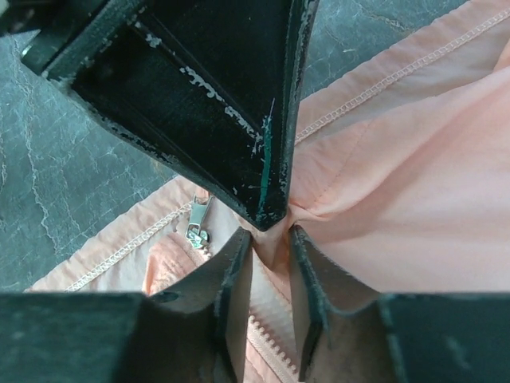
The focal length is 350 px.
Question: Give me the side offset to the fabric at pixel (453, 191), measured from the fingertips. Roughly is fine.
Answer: Right 8cm

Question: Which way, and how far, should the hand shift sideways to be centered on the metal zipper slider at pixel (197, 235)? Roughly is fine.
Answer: Left 4cm

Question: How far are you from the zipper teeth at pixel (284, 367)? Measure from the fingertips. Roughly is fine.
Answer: 6cm

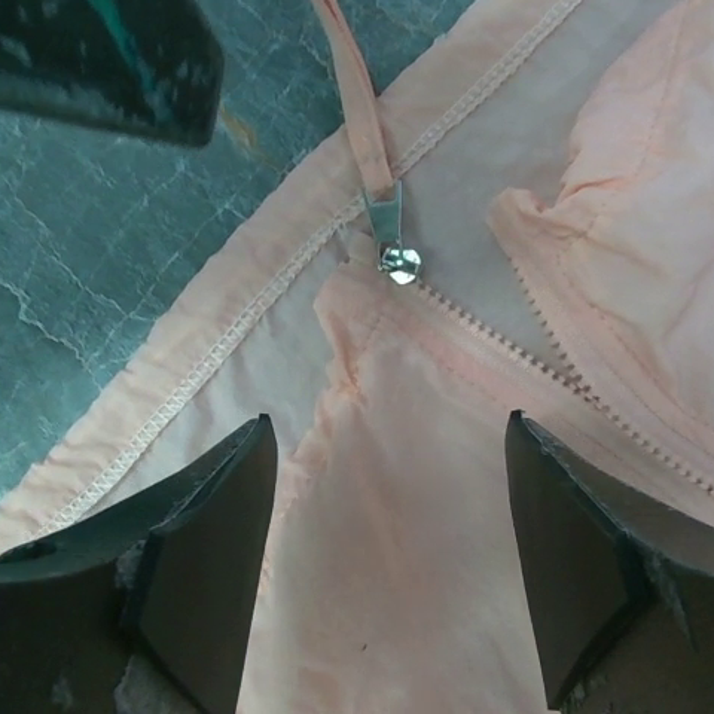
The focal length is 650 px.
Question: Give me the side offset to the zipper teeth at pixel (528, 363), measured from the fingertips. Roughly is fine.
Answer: Right 4cm

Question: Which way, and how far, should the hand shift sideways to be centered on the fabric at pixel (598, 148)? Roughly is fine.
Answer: Right 5cm

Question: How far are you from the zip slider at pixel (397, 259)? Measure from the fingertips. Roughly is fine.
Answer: 6cm

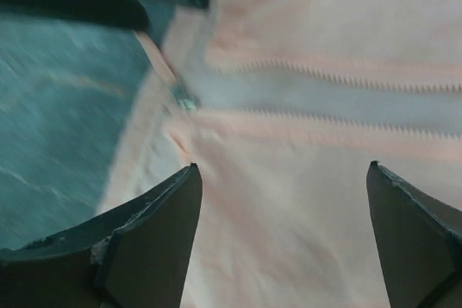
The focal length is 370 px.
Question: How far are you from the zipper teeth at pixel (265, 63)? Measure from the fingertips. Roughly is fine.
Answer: 12cm

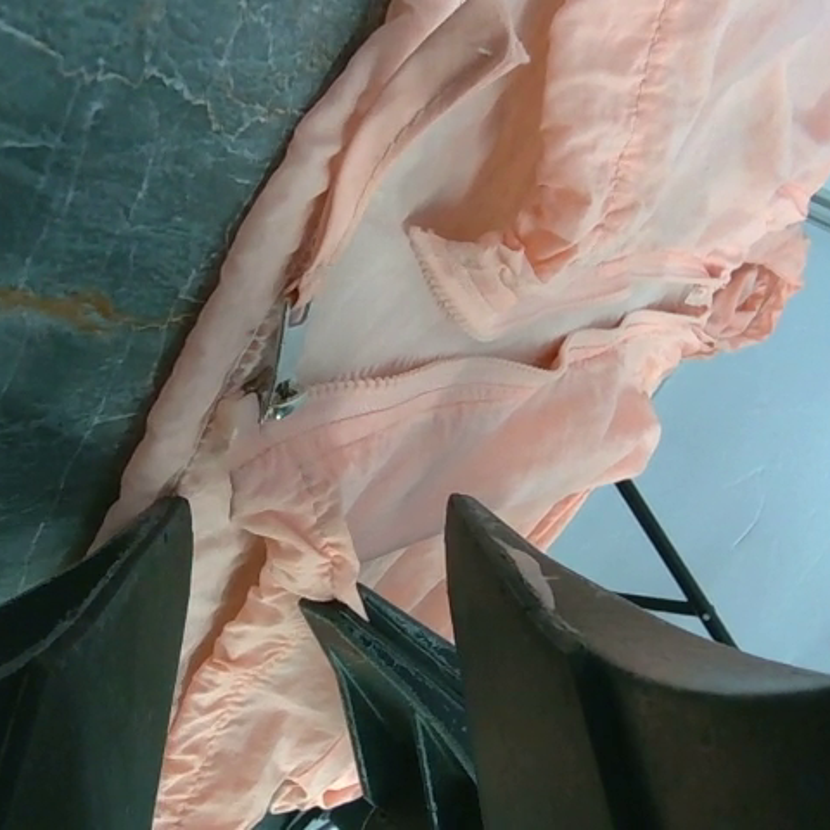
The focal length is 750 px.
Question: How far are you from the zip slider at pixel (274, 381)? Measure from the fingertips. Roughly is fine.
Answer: 3cm

